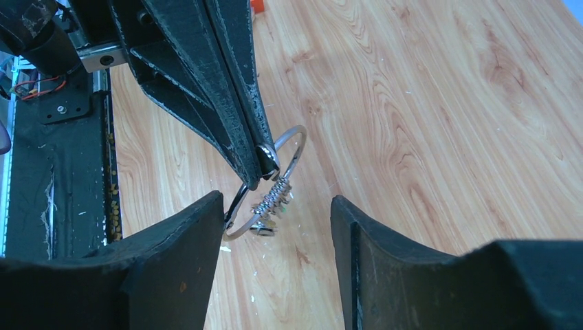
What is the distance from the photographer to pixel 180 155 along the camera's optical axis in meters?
0.390

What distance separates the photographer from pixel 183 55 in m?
0.101

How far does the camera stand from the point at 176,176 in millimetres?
380

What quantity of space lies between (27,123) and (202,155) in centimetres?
25.8

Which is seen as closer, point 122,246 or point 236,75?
point 122,246

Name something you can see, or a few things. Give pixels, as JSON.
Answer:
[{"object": "thin silver keyring", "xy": [293, 146]}]

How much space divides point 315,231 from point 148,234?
0.895ft

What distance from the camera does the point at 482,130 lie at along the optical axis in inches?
15.31

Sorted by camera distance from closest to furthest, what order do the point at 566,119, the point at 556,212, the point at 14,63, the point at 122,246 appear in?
the point at 122,246 < the point at 556,212 < the point at 566,119 < the point at 14,63

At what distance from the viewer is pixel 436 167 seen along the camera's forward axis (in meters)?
0.373

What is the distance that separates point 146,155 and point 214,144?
0.299m

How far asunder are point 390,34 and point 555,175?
28.8cm

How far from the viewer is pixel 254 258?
0.342m

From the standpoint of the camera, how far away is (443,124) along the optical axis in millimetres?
393

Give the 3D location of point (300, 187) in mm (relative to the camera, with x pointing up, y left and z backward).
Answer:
(-30, -15, -370)

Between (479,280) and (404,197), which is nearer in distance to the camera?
(479,280)

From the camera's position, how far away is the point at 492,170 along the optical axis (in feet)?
1.211

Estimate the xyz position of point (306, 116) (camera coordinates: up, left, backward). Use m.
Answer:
(0.064, -0.024, -0.404)
